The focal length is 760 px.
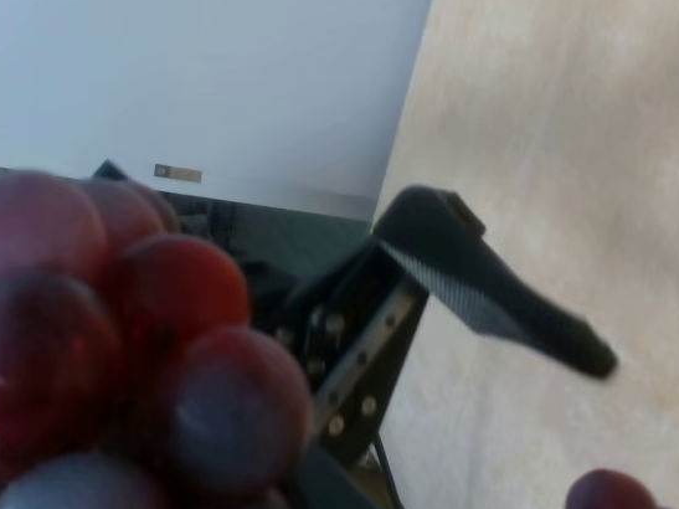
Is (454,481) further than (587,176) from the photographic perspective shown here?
Yes

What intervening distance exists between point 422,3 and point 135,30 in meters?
0.32

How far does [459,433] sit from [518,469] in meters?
0.10

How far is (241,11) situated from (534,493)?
580 millimetres

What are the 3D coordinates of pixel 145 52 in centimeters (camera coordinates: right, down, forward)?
(-20.8, -21.7, 82.8)

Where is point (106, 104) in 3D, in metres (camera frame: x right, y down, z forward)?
(-0.254, -0.163, 0.837)

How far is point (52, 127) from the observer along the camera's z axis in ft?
2.73

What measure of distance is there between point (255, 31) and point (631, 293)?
54.1 cm

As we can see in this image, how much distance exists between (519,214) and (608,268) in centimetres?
12.9

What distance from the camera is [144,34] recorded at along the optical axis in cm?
82.1

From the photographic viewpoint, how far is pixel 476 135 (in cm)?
70.3

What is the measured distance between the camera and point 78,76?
821 mm

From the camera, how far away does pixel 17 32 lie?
792 millimetres

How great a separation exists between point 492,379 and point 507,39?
0.960 ft

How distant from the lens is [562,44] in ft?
1.90

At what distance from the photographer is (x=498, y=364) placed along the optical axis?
24.00 inches

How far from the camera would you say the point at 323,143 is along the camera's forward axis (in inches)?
36.03

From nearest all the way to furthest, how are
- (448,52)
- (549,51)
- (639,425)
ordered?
(639,425) → (549,51) → (448,52)

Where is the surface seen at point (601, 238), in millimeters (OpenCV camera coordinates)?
(171, -10, 501)

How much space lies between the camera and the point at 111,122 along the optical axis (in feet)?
2.77

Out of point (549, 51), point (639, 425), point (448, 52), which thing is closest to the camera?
point (639, 425)

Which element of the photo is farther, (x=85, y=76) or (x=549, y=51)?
(x=85, y=76)

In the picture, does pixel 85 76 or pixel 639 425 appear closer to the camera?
pixel 639 425
